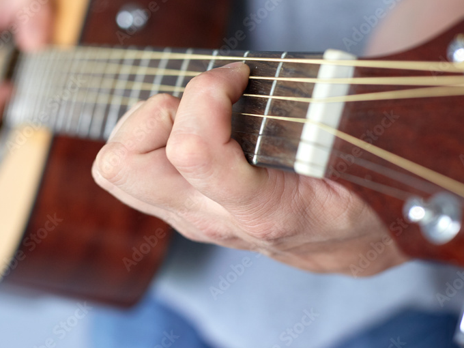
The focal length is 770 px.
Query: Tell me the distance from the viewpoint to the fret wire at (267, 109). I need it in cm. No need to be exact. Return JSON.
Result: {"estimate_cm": 29}
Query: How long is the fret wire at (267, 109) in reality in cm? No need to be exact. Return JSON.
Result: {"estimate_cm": 4}
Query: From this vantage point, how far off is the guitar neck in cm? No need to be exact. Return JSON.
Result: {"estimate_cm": 39}
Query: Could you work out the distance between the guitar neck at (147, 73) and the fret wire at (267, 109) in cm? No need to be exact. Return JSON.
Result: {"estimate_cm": 11}
